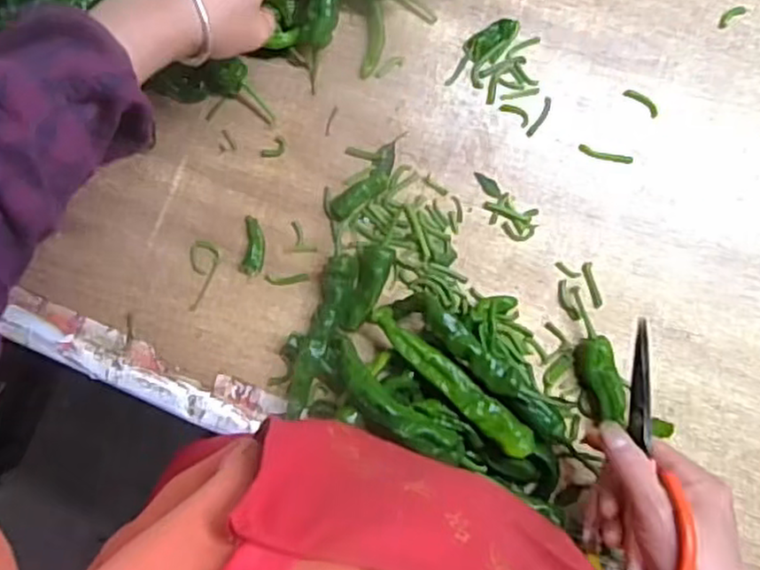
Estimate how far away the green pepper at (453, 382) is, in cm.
50.8
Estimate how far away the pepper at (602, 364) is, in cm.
52.6
